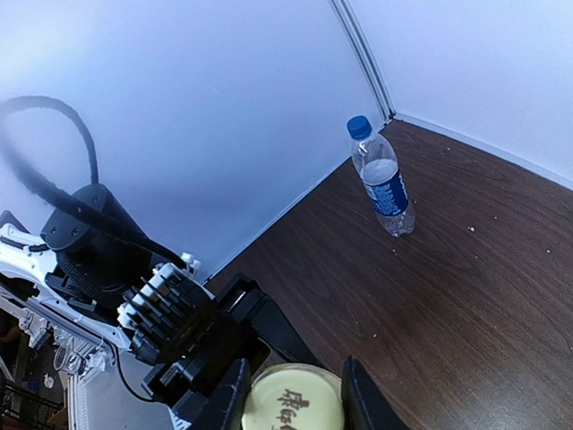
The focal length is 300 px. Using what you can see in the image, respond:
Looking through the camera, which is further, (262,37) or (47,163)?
(262,37)

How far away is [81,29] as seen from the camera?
0.39 metres

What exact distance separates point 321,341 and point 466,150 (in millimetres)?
472

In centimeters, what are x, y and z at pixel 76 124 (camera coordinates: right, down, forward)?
(-40.4, -16.8, 45.7)

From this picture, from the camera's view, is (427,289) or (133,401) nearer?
(427,289)

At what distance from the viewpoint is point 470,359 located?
32.6 cm

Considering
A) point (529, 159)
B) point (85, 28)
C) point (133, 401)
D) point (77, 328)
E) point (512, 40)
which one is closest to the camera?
point (512, 40)

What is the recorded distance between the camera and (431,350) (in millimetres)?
364

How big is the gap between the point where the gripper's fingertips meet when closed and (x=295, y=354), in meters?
0.07

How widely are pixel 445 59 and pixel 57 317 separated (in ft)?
3.44

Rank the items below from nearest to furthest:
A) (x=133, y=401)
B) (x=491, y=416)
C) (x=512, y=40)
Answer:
(x=491, y=416) < (x=512, y=40) < (x=133, y=401)

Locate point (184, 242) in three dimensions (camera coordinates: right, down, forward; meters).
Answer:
(-0.246, 0.067, 0.675)

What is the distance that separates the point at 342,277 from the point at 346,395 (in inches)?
17.86

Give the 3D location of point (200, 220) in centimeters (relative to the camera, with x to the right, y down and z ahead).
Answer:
(-20.5, 1.7, 67.2)

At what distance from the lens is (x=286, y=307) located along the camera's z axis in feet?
1.76

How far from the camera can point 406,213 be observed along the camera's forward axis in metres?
0.47

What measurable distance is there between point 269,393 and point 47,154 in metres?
0.61

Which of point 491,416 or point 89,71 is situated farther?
point 89,71

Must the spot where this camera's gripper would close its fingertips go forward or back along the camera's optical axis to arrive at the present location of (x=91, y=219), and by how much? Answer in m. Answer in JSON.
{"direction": "forward", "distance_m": 0.060}

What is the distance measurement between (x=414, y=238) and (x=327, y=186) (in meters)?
0.26

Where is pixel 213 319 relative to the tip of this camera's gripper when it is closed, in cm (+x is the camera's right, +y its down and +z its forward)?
(-4.5, 0.4, 6.6)

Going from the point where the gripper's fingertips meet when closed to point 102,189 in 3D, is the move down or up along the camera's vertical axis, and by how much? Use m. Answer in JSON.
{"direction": "up", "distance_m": 0.070}

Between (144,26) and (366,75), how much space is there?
0.54 meters

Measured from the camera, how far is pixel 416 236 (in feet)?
1.63

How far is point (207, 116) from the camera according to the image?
582 mm

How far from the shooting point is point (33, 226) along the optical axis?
481 millimetres

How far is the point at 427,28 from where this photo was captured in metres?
0.46
